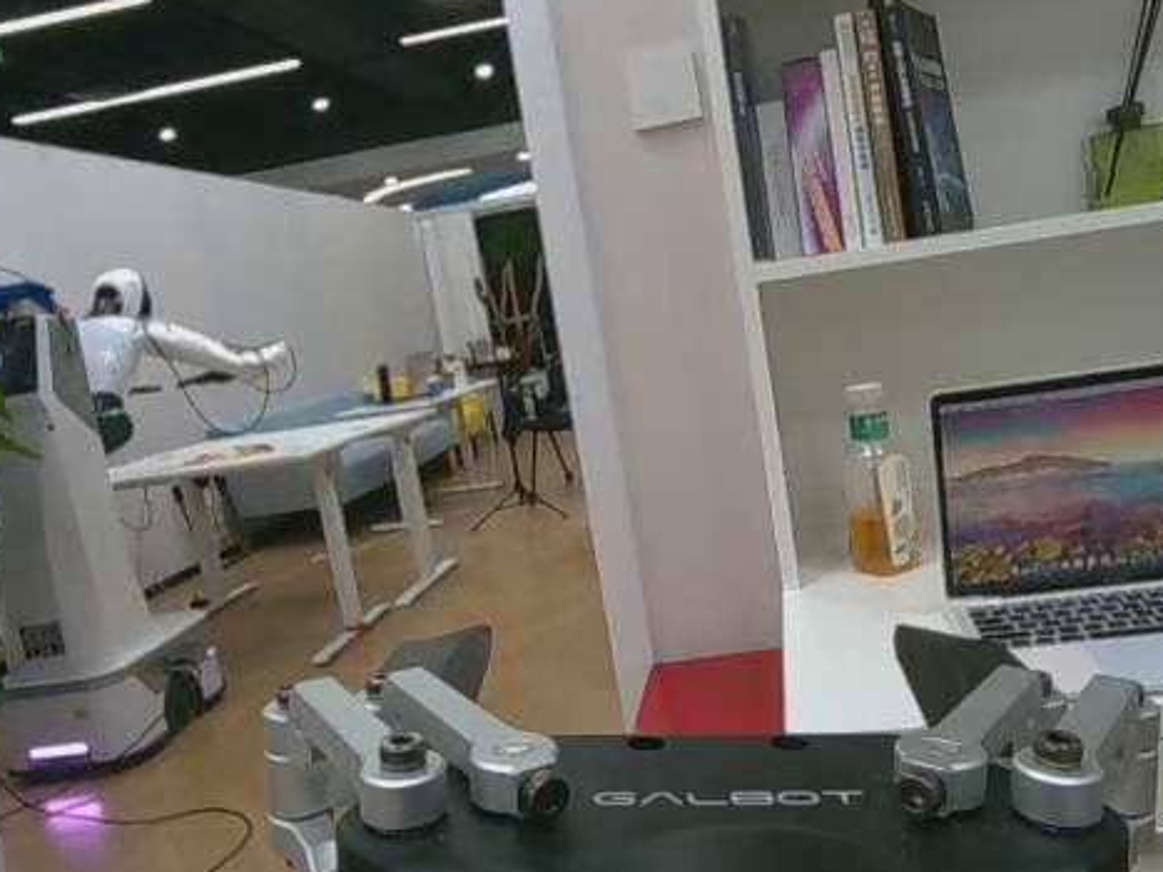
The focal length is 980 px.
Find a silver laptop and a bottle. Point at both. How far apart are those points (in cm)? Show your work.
Silver laptop: at (1116, 504), depth ≈ 85.9 cm
Bottle: at (877, 484), depth ≈ 102.4 cm
Offset in the image plane ≈ 17.2 cm
Depth offset = 102.4 − 85.9 = 16.5 cm
Total distance = √(offset in the image plane² + depth offset²) = √(17.2² + 16.5²) = 23.8 cm
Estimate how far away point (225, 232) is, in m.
5.742
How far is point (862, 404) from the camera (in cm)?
101.7
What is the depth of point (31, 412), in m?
2.670
